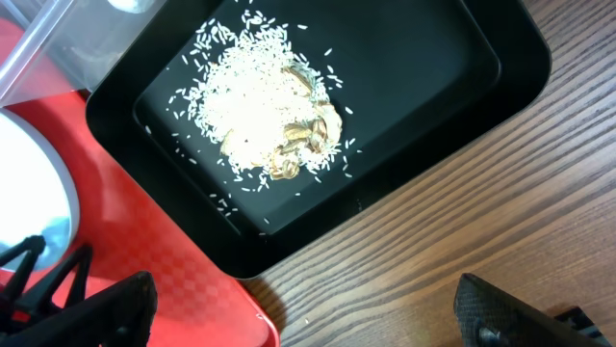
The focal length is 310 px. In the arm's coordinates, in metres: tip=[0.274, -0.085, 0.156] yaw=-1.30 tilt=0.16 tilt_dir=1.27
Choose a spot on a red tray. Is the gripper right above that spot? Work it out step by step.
Red tray: pixel (210, 314)
Where the gripper would land: (334, 148)
Error right in the image ≈ -0.127 m
Error up in the image ≈ -0.192 m
Image right, in the arm's axes = (cos(yaw), sin(yaw)) = (cos(-1.30), sin(-1.30)) = (0.267, -0.964)
Image up, in the arm's axes = (-sin(yaw), cos(yaw)) = (0.964, 0.267)
Move = error right × image right + error up × image up = -0.127 × (0.267, -0.964) + (-0.192) × (0.964, 0.267) = (-0.219, 0.071) m
Target = tip + move = (0.274, -0.085) + (-0.219, 0.071) = (0.055, -0.014) m
Length of the move = √((-0.219)² + 0.071²) = 0.230 m
Lined up (within 0.02 m)? 0.230 ≥ 0.02, so no
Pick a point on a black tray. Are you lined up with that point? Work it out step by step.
Black tray: pixel (439, 62)
Where the gripper would land: (334, 148)
Error right in the image ≈ 0.070 m
Error up in the image ≈ 0.066 m
Image right, in the arm's axes = (cos(yaw), sin(yaw)) = (cos(-1.30), sin(-1.30)) = (0.267, -0.964)
Image up, in the arm's axes = (-sin(yaw), cos(yaw)) = (0.964, 0.267)
Move = error right × image right + error up × image up = 0.070 × (0.267, -0.964) + 0.066 × (0.964, 0.267) = (0.082, -0.050) m
Target = tip + move = (0.274, -0.085) + (0.082, -0.050) = (0.356, -0.135) m
Length of the move = √(0.082² + (-0.050)²) = 0.096 m
Lined up (within 0.02 m)? 0.096 ≥ 0.02, so no
